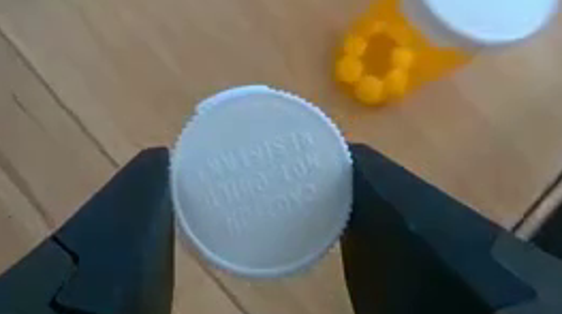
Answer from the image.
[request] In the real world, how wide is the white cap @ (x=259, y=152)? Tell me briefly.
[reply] Measured across, the white cap @ (x=259, y=152) comes to 25 millimetres.
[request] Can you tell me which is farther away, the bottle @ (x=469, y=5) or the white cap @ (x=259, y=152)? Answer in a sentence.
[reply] Between the bottle @ (x=469, y=5) and the white cap @ (x=259, y=152), the one lying at greater depth is the bottle.
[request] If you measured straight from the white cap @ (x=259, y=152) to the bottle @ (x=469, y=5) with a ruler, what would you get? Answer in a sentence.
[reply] The estimated distance from the bottle @ (x=469, y=5) to the white cap @ (x=259, y=152) is 53 millimetres.
